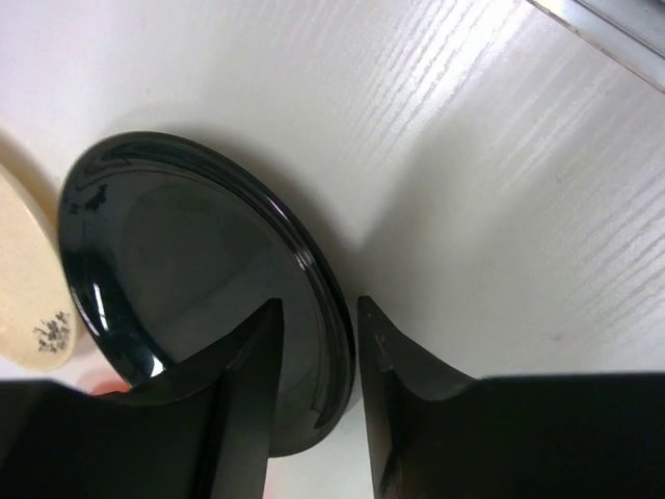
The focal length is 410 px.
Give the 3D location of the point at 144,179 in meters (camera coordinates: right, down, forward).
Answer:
(-0.071, -0.028, 0.154)

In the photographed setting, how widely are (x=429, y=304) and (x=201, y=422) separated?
96mm

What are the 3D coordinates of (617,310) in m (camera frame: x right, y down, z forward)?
(0.080, 0.016, 0.114)

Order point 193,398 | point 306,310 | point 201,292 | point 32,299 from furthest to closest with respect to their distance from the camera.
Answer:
point 32,299 → point 201,292 → point 306,310 → point 193,398

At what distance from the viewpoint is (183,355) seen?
0.679ft

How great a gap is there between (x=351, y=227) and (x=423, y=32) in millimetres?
61

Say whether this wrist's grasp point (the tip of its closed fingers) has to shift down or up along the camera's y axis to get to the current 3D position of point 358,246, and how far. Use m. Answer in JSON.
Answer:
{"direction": "up", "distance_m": 0.021}

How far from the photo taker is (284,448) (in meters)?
0.183

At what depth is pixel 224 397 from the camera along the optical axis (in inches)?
2.69

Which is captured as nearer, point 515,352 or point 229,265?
point 515,352

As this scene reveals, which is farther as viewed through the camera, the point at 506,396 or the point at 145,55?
the point at 145,55

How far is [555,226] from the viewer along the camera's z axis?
0.369 ft

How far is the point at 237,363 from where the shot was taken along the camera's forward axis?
86 mm

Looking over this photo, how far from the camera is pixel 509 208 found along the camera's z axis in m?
0.116

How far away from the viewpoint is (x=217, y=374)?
0.080 metres

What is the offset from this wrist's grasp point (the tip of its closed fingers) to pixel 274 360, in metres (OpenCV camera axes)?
(-0.012, 0.012, -0.030)

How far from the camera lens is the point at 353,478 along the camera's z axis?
0.192 m

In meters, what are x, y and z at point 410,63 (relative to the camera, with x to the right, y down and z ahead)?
(0.021, -0.051, 0.111)

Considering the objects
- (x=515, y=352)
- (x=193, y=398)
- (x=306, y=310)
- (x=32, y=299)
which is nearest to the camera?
(x=193, y=398)

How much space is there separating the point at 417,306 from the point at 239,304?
0.076m

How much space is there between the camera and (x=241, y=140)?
14.4 cm

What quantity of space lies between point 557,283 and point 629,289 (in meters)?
0.018

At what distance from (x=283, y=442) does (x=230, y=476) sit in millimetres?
121

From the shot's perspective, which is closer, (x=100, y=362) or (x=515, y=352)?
(x=515, y=352)

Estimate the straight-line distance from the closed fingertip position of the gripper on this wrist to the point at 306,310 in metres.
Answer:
0.010

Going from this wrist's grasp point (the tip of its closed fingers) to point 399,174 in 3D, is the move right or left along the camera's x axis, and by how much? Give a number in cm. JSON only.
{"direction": "right", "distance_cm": 2.5}

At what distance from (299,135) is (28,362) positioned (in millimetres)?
253
